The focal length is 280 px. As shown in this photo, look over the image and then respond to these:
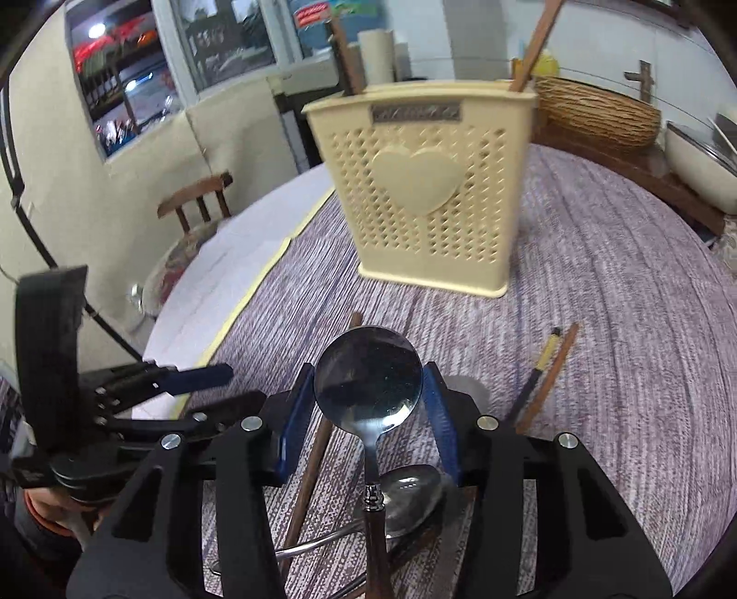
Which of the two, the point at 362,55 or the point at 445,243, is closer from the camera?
the point at 445,243

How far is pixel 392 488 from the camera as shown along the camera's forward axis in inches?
4.96

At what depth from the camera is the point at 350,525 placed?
0.12 meters

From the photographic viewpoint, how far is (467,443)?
0.225 ft

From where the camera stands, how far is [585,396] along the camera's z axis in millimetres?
139

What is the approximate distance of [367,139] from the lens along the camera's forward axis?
0.506 ft

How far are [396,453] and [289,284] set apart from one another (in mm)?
187

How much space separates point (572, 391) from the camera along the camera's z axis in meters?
0.14

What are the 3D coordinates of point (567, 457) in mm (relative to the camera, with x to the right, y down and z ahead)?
(53, 43, 53)

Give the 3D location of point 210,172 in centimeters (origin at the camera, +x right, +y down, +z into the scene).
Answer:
(-51.7, -40.7, 75.2)

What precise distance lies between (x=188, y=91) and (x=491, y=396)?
104.6 centimetres

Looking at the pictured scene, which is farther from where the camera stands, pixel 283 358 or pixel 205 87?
pixel 205 87

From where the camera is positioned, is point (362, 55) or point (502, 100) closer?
point (502, 100)

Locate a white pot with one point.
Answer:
(700, 161)

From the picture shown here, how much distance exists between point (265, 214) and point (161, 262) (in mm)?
475

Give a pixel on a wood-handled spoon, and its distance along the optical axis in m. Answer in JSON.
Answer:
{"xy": [369, 373], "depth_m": 0.109}

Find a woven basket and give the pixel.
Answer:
(594, 114)

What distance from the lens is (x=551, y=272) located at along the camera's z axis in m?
0.21

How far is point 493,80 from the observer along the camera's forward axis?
688 millimetres

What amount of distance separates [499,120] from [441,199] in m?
0.07
